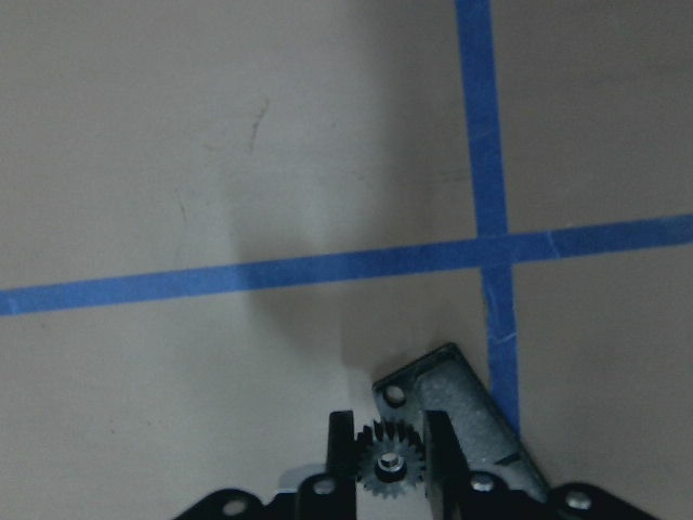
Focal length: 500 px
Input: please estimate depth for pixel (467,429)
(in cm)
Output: 17.3 cm
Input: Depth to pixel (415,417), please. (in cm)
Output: 17.7 cm
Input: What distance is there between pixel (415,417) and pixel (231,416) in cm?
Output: 6.9 cm
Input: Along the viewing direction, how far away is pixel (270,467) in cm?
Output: 19.4 cm
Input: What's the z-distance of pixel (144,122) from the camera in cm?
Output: 16.3 cm
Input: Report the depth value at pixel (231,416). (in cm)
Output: 18.9 cm
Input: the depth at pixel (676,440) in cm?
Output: 18.2 cm
